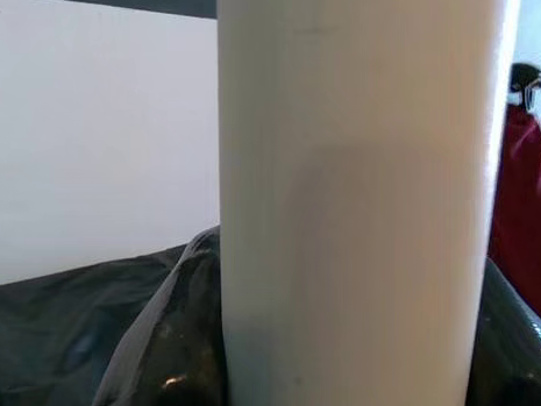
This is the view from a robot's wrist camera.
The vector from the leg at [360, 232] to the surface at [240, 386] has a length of 2.7 centimetres.
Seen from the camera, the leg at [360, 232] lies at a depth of 5.3 centimetres.
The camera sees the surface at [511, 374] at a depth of 5.4 centimetres.
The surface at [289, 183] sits 5.5 centimetres from the camera.
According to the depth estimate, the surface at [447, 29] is 5.3 centimetres from the camera.
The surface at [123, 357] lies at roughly 6.0 centimetres from the camera.
